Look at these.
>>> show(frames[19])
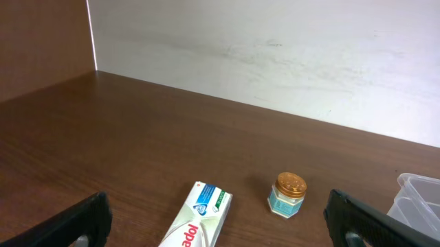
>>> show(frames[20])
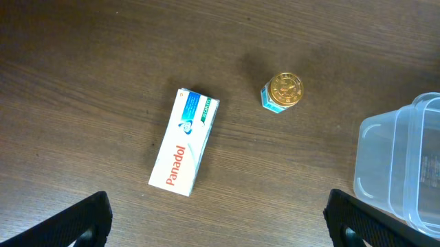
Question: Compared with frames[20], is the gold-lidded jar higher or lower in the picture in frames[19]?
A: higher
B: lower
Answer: B

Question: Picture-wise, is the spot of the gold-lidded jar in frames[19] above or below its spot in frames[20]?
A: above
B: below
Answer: B

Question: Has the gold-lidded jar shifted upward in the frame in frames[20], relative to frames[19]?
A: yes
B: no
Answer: A

